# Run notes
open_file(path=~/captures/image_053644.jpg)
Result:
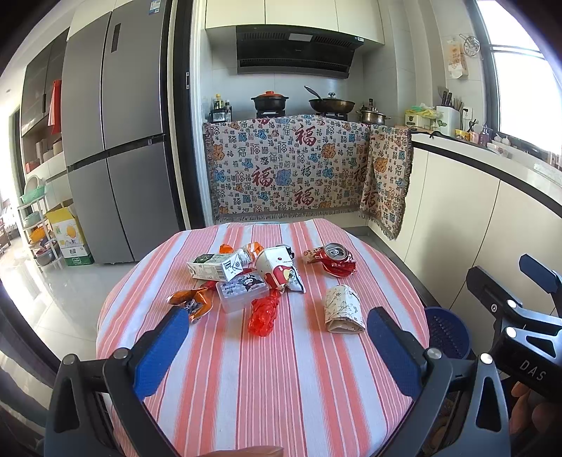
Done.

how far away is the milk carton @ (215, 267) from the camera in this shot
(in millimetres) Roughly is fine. 383
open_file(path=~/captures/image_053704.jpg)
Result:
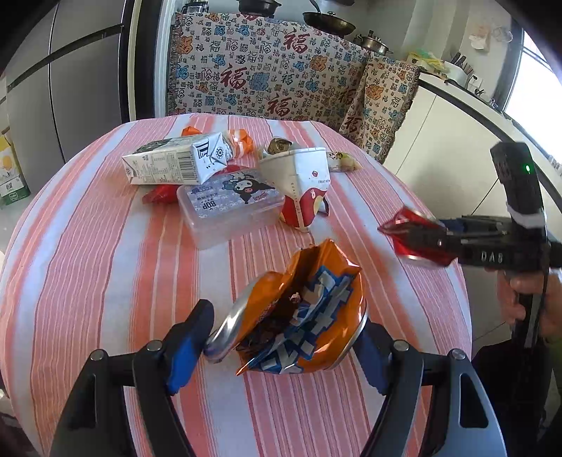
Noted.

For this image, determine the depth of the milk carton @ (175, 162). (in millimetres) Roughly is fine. 165
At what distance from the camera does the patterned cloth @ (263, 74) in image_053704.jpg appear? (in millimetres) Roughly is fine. 753
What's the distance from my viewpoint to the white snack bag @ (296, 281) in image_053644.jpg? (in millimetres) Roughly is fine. 408
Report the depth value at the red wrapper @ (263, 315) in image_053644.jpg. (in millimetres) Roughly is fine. 309
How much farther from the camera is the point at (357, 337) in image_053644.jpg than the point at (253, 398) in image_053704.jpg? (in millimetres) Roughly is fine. 197
